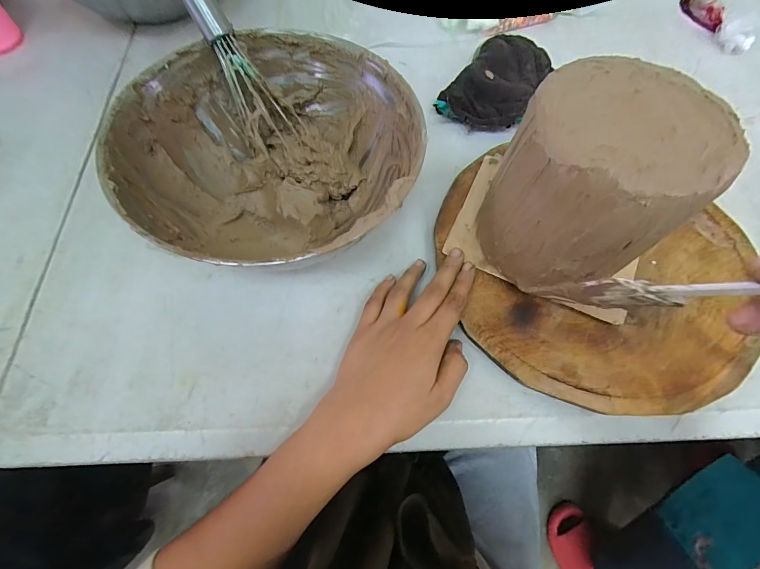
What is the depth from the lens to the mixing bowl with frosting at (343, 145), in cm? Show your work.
Edge pixels: (96, 147), (426, 147)
Physical span across the view ≈ 28.8 cm
Span in pixels = 426 - 96 = 330 px
Focal length ≈ 350 px
Distance from the camera = focal length × physical span / span in pixels = 350 × 28.8 / 330 = 30.5 cm
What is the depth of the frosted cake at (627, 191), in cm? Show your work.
Edge pixels: (484, 256), (709, 90)
Physical span across the view ≈ 20.8 cm
Span in pixels = √((709 - 484)² + (256 - 90)²) = 280 px
Distance from the camera = focal length × physical span / span in pixels = 350 × 20.8 / 280 = 26.0 cm
